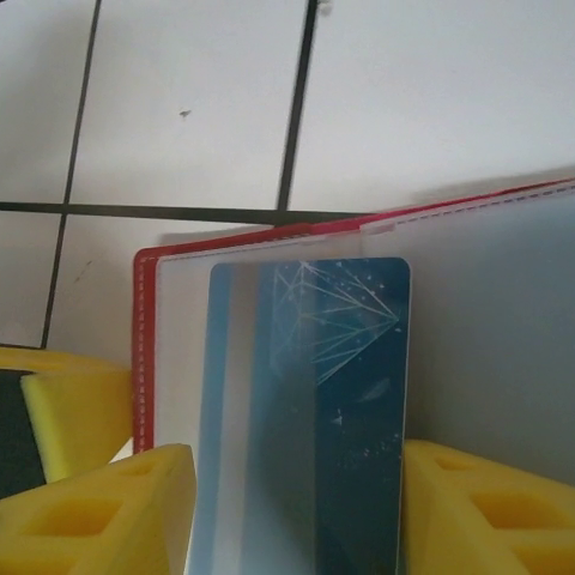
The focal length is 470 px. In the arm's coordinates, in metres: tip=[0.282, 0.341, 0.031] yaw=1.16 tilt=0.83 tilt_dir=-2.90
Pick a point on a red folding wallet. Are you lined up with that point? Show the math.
Red folding wallet: pixel (146, 349)
Where the gripper would land, going straight down: (300, 465)
Gap right in the picture: about -0.062 m
Gap up in the picture: about 0.027 m
Picture right, in the arm's axes = (cos(yaw), sin(yaw)) = (cos(1.16), sin(1.16)) = (0.399, 0.917)
Picture up, in the arm's axes = (-sin(yaw), cos(yaw)) = (-0.917, 0.399)
Move = gap right * picture right + gap up * picture up = -0.062 * (0.399, 0.917) + 0.027 * (-0.917, 0.399) = (-0.049, -0.046) m
Goal = tip + move = (0.282, 0.341) + (-0.049, -0.046) = (0.233, 0.295) m
Distance to move = sqrt((-0.049)^2 + (-0.046)^2) = 0.067 m
Lined up (within 0.02 m)? 0.067 >= 0.02, so no
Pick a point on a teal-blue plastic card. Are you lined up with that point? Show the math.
Teal-blue plastic card: pixel (308, 382)
Where the gripper would land, going straight down: (300, 465)
Gap right in the picture: about 0.002 m
Gap up in the picture: about 0.017 m
Picture right, in the arm's axes = (cos(yaw), sin(yaw)) = (cos(1.16), sin(1.16)) = (0.399, 0.917)
Picture up, in the arm's axes = (-sin(yaw), cos(yaw)) = (-0.917, 0.399)
Move = gap right * picture right + gap up * picture up = 0.002 * (0.399, 0.917) + 0.017 * (-0.917, 0.399) = (-0.015, 0.009) m
Goal = tip + move = (0.282, 0.341) + (-0.015, 0.009) = (0.267, 0.350) m
Distance to move = sqrt((-0.015)^2 + 0.009^2) = 0.017 m
Lined up (within 0.02 m)? 0.017 < 0.02, so yes
